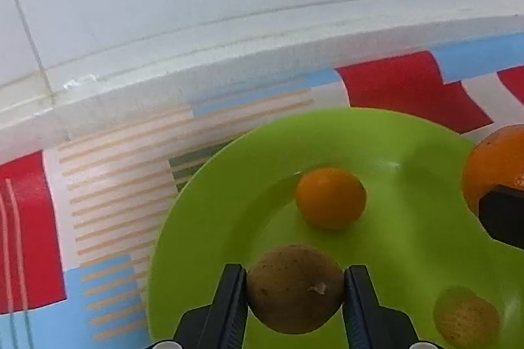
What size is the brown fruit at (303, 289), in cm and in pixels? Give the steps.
True size ≈ 2.6 cm
Opposite edges: (247, 289), (343, 289)
Apparent size = 343 - 247 = 96 px
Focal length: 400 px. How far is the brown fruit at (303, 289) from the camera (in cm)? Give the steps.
Distance from the camera = focal length · true size / apparent size = 400 · 2.6 / 96 = 10.8 cm
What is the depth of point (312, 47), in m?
0.26
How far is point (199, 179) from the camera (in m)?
0.21
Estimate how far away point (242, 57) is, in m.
0.24
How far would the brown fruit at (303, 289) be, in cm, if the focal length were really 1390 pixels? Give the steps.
Distance from the camera = focal length · true size / apparent size = 1390 · 2.6 / 96 = 37.6 cm
